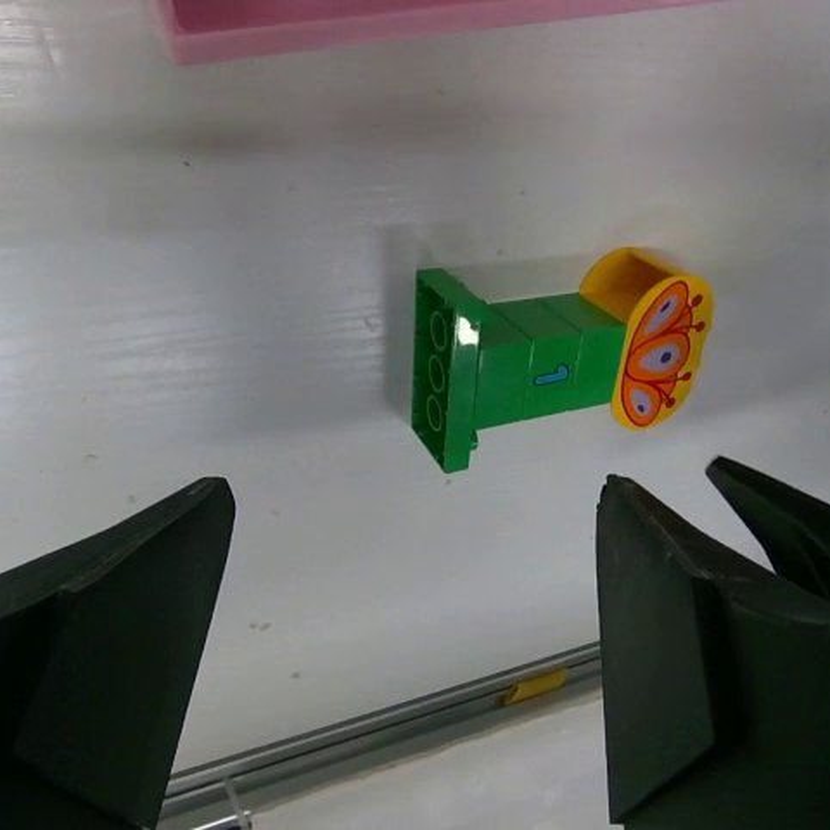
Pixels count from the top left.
How long is the green brick @ (504, 346) in actual size? Use a full sentence. Answer: The longest side of the green brick @ (504, 346) is approximately 3.5 centimeters.
Is the pink bin @ (203, 30) nearer to the camera than the green brick @ (504, 346), or the other way round? Use a full sentence. Answer: Comparing the green brick @ (504, 346) with the pink bin @ (203, 30), the nearer to the camera is the pink bin.
